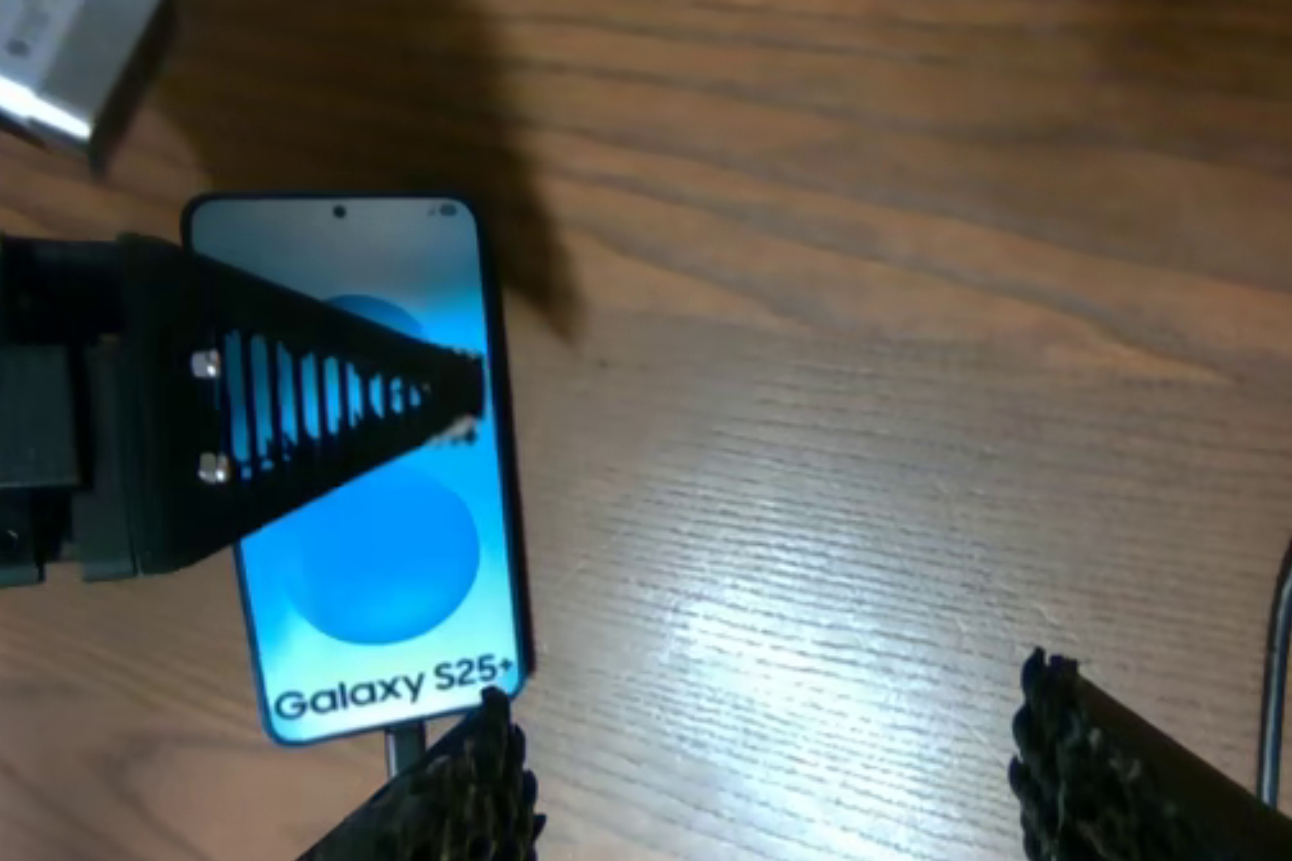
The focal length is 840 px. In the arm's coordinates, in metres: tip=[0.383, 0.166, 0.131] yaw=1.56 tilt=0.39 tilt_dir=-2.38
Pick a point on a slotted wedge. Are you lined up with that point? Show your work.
Slotted wedge: at (319, 385)
Where the gripper would land: (888, 510)
Error right in the picture ≈ -0.123 m
Error up in the picture ≈ 0.035 m
Picture right, in the arm's axes = (cos(yaw), sin(yaw)) = (cos(1.56), sin(1.56)) = (0.011, 1.000)
Picture up, in the arm's axes = (-sin(yaw), cos(yaw)) = (-1.000, 0.011)
Move = error right · picture right + error up · picture up = -0.123 · (0.011, 1.000) + 0.035 · (-1.000, 0.011) = (-0.036, -0.123) m
New position = tip + move = (0.383, 0.166) + (-0.036, -0.123) = (0.347, 0.043) m
Distance to move = √((-0.036)² + (-0.123)²) = 0.128 m
Lined up (within 0.02 m)? 0.128 ≥ 0.02, so no
